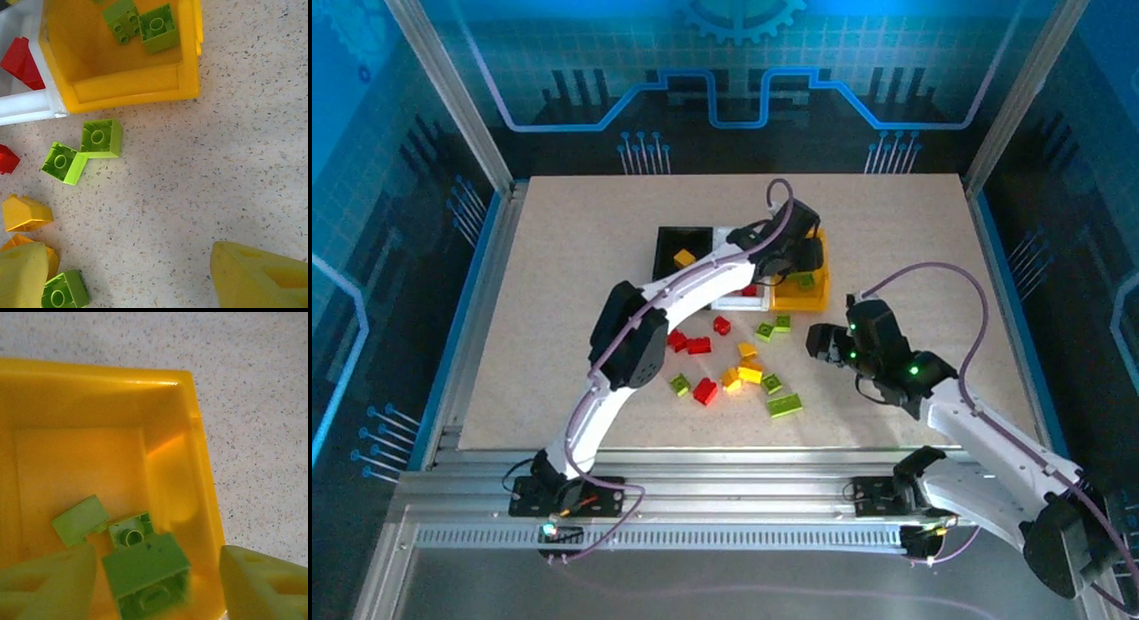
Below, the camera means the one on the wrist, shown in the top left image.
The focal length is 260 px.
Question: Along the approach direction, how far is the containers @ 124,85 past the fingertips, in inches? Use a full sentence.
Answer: In the pointing direction, the distance still to close between the jaws and the containers @ 124,85 is 5.8 in.

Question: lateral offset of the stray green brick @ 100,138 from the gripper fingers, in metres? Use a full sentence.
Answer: Lining my fingers up with the stray green brick @ 100,138 takes a sideways move of 0.025 m to the left.

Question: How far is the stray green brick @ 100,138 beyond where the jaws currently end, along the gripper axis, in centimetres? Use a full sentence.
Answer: The approach depth from the fingertips to the stray green brick @ 100,138 is about 15.5 cm.

